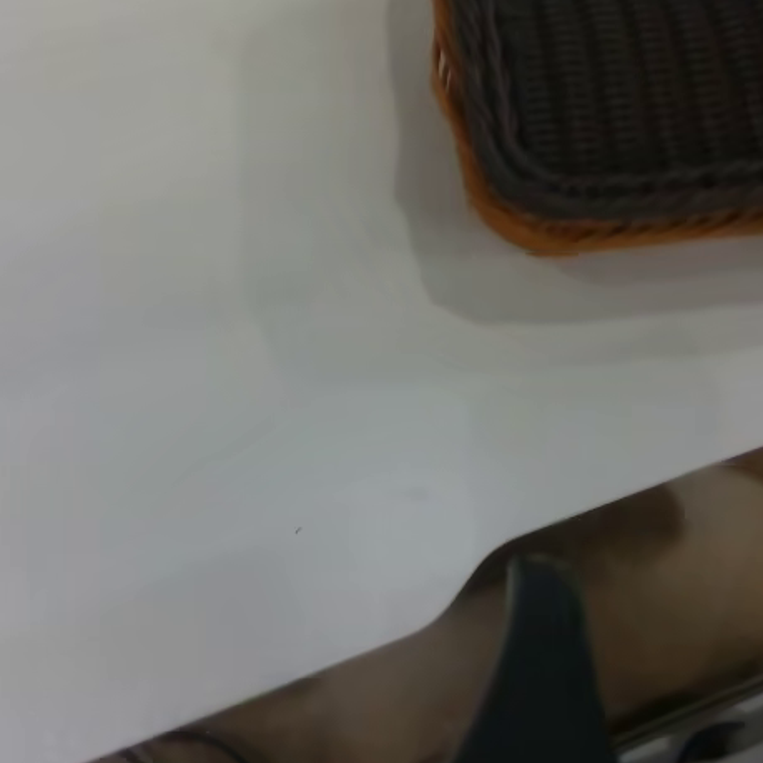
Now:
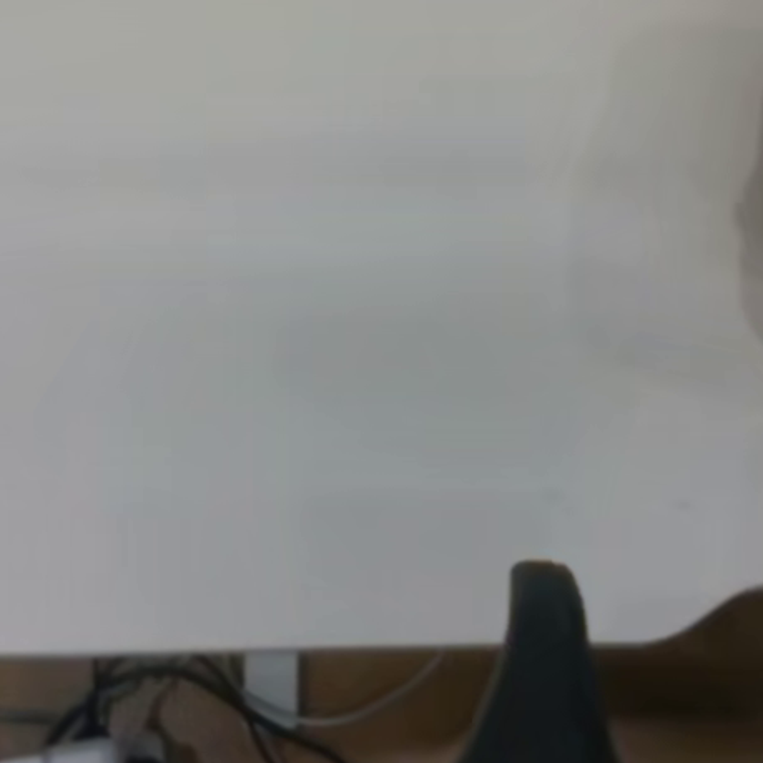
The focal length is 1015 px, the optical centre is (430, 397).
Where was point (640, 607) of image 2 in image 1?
[409, 602]
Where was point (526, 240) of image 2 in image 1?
[199, 278]
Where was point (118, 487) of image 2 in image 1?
out of view
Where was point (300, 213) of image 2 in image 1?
out of view
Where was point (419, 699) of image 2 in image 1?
hidden
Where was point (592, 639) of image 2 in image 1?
[374, 647]
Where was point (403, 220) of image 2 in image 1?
[66, 294]
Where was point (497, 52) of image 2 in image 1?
[108, 84]
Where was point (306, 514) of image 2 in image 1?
[63, 629]
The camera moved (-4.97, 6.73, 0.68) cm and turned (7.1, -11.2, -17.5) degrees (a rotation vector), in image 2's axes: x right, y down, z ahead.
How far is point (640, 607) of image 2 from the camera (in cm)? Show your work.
In image 1: (409, 602)
Lens distortion: small
Without the rotation = (409, 602) rotated by (-7.1, 11.2, 17.5) degrees = (525, 752)
Parallax in y = 752 - 607 = 145 px
Pixels from centre = 752 - 397 = 355 px
Depth = (focal length × move down - pixels from centre × move ahead) / parallax = (1015 × 6.73 - 355 × 0.68) / 145 = (6830.95 - 241.4) / 145 = 6589.55 / 145 = 45.4 cm
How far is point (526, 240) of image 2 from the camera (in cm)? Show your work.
In image 1: (199, 278)
Lens distortion: small
Without the rotation = (199, 278) rotated by (-7.1, 11.2, 17.5) degrees = (426, 372)
Parallax in y = 372 - 240 = 132 px
Pixels from centre = 372 - 397 = -25 px
Depth = (focal length × move down - pixels from centre × move ahead) / parallax = (1015 × 6.73 - (-25) × 0.68) / 132 = (6830.95 - (-17)) / 132 = 6847.95 / 132 = 51.9 cm
